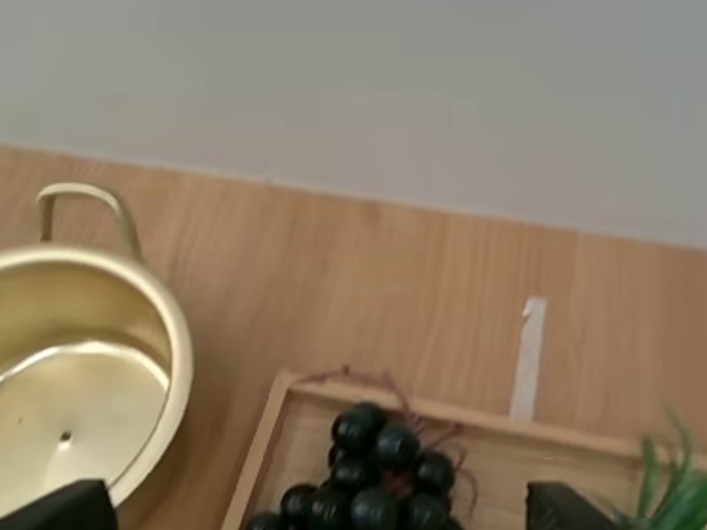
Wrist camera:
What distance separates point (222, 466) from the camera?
Point (222, 466) is at a depth of 38.7 cm.
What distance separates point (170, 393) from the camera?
Point (170, 393) is at a depth of 33.6 cm.
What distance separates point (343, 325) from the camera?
Point (343, 325) is at a depth of 43.3 cm.
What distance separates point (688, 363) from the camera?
Point (688, 363) is at a depth of 39.9 cm.
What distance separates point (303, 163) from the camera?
Point (303, 163) is at a depth of 48.1 cm.
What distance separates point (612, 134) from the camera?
Point (612, 134) is at a depth of 39.8 cm.
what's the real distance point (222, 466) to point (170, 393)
From point (222, 466) to point (170, 393) it is 7.1 cm.
